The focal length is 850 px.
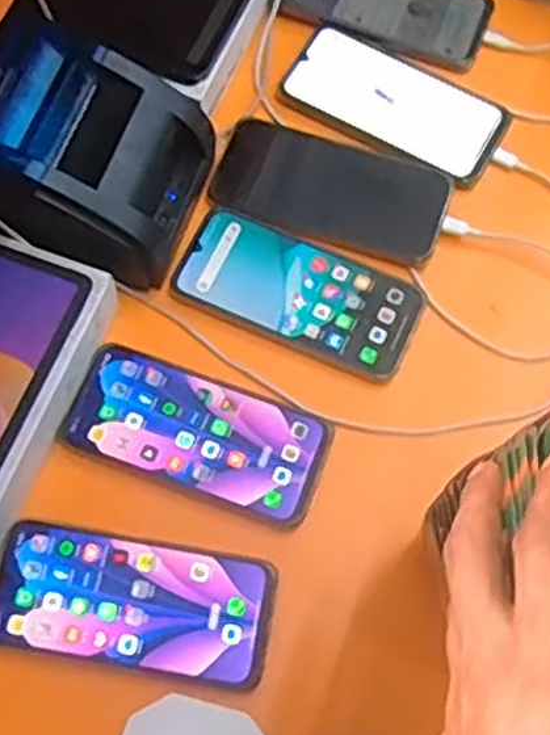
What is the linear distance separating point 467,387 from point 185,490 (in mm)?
210

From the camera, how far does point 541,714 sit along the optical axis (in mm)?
215

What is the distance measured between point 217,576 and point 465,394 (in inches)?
8.46

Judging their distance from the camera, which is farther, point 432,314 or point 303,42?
point 303,42

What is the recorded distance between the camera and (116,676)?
0.49m

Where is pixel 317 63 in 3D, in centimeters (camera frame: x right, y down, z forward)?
(3.3, -23.9, 68.5)

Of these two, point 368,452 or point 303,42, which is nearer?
point 368,452

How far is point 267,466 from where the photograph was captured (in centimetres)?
55.4

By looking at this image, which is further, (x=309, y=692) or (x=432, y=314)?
(x=432, y=314)

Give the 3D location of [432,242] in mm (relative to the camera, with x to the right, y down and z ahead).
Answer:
(116, -92, 632)

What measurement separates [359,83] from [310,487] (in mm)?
332

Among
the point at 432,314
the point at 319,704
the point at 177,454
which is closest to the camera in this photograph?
the point at 319,704

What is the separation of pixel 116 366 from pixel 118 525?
4.36 inches

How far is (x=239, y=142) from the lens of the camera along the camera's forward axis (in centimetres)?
65.6

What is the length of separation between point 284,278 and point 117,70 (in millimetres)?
178

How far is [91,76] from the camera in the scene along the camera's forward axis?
0.57 meters

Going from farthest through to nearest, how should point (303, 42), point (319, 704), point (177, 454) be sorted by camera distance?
point (303, 42), point (177, 454), point (319, 704)

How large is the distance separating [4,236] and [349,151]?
26.5 centimetres

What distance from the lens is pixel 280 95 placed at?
678 millimetres

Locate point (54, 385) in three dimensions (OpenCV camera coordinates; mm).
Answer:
(-140, 12, 538)

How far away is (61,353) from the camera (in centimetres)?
54.2

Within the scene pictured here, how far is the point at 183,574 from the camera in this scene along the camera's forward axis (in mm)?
520

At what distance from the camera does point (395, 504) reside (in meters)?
0.54
